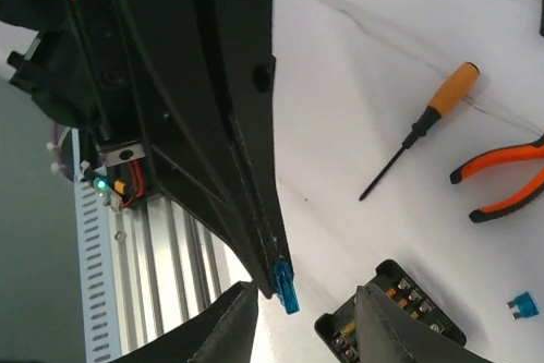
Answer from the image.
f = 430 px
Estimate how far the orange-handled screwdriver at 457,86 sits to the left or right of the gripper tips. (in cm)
13.8 cm right to line up with the orange-handled screwdriver at 457,86.
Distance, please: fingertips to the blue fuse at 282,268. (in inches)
I estimate 0.9 in.
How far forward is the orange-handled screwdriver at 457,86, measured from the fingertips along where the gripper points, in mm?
Estimated 279 mm.
